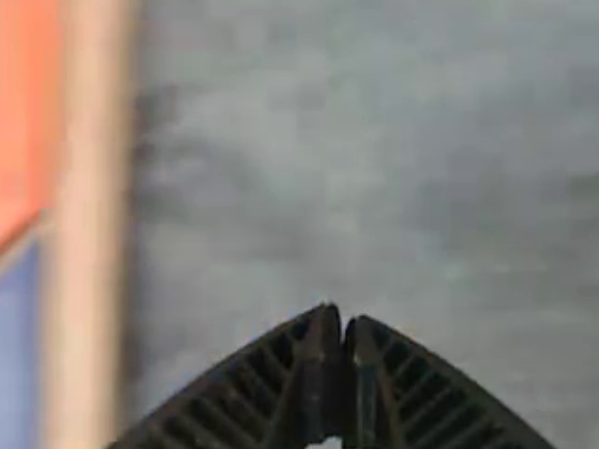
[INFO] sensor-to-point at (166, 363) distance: 16.4 centimetres
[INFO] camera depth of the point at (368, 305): 16.1 centimetres
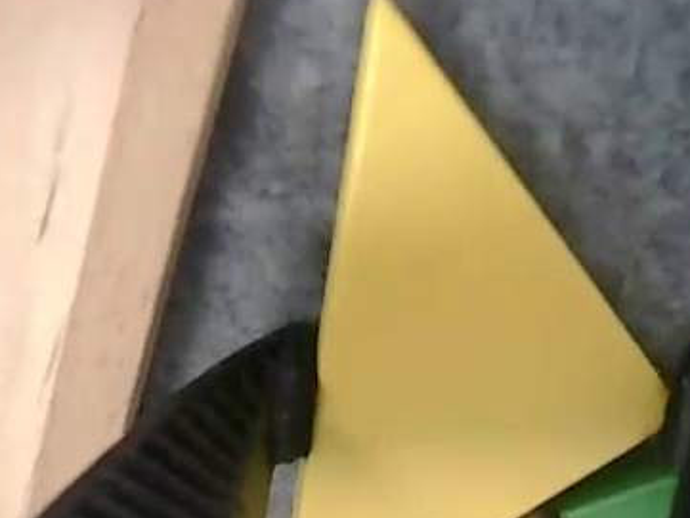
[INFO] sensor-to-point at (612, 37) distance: 9.9 centimetres
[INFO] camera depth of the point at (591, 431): 11.3 centimetres
